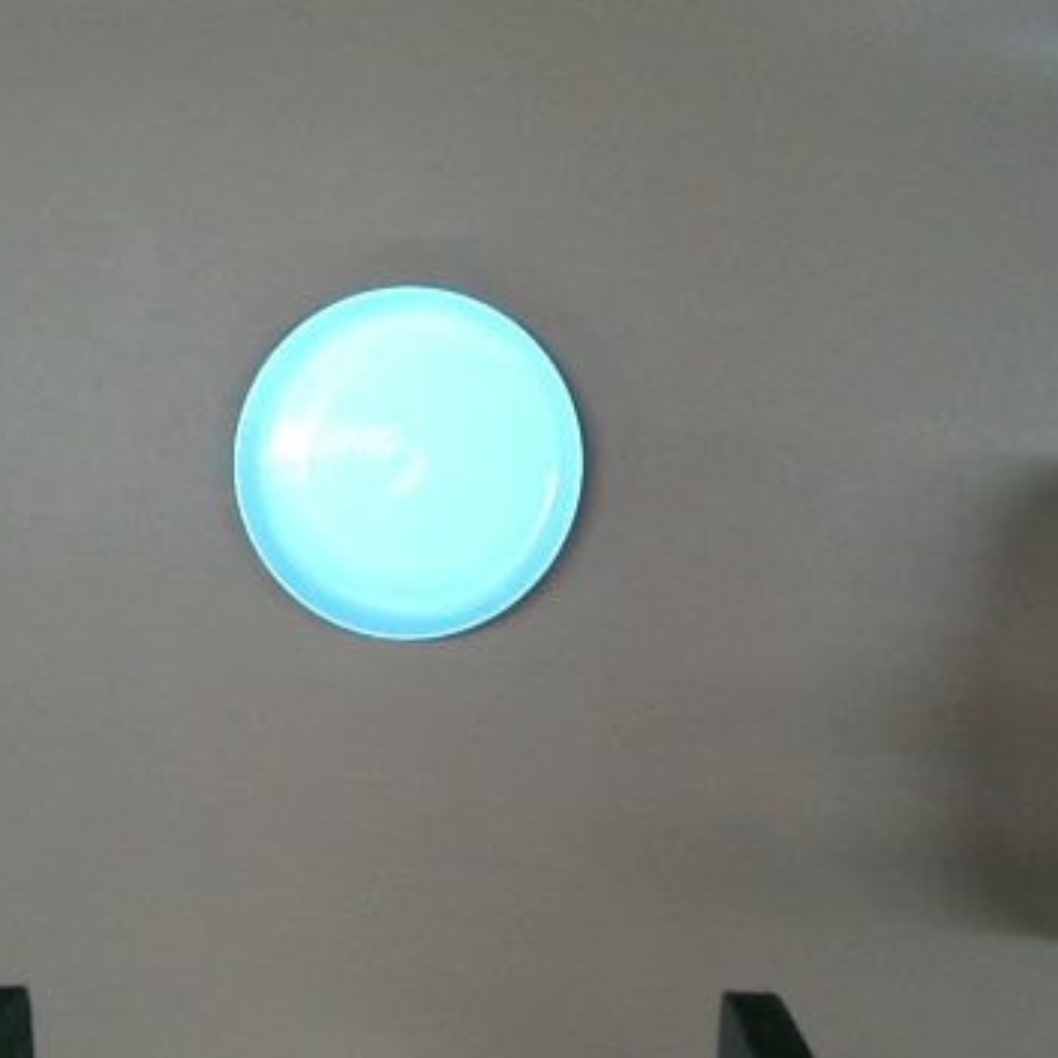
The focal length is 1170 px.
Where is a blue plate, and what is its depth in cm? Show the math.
Location: (410, 461)
Opposite edges: (408, 287), (408, 638)
Size in pixels = 638 - 287 = 351 px
True size ≈ 18.6 cm
Depth = focal length · true size / size in pixels = 1170 · 18.6 / 351 = 62.0 cm
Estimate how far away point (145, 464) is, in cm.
64.6
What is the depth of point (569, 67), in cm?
61.2
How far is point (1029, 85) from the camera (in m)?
0.594
